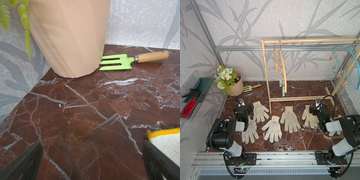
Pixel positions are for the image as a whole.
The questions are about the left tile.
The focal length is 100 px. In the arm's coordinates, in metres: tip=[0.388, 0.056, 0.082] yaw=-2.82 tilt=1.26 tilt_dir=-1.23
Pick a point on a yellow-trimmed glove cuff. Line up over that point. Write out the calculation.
Yellow-trimmed glove cuff: at (166, 132)
Going straight down, the gripper lands at: (94, 164)
Gap right in the picture ≈ 0.113 m
Gap up in the picture ≈ 0.034 m
Picture right, in the arm's axes = (cos(yaw), sin(yaw)) = (cos(-2.82), sin(-2.82)) = (-0.949, -0.316)
Picture up, in the arm's axes = (-sin(yaw), cos(yaw)) = (0.316, -0.949)
Move = gap right · picture right + gap up · picture up = 0.113 · (-0.949, -0.316) + 0.034 · (0.316, -0.949) = (-0.096, -0.068) m
New position = tip + move = (0.388, 0.056) + (-0.096, -0.068) = (0.292, -0.012) m
Length of the move = √((-0.096)² + (-0.068)²) = 0.118 m
Already lined up (within 0.02 m)? 0.118 ≥ 0.02, so no
